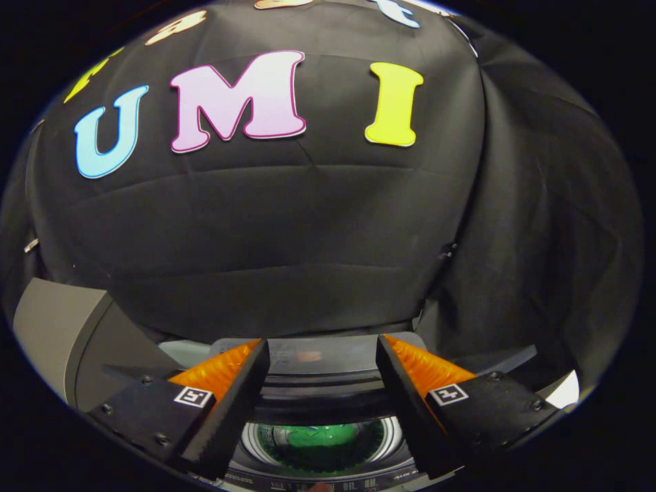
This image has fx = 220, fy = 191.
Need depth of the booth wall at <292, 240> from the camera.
672 millimeters

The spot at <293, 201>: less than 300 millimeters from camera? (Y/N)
N

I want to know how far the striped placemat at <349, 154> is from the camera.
no striped placemat in this image

